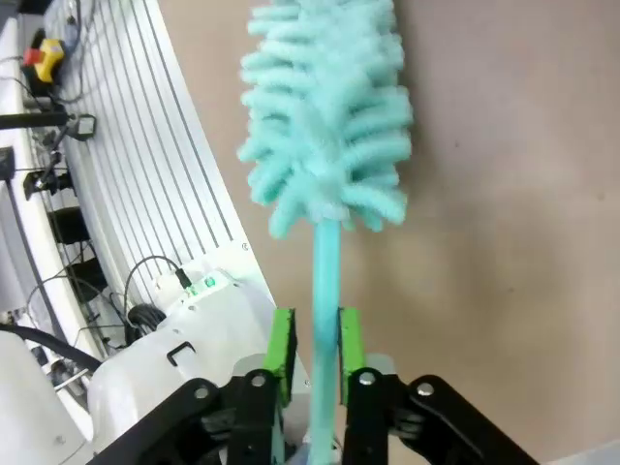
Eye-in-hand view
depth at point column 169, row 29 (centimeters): 27.7
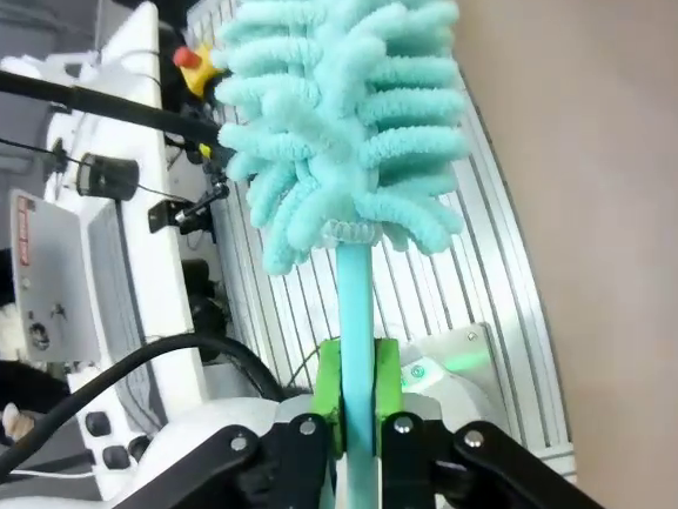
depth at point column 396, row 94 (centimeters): 9.6
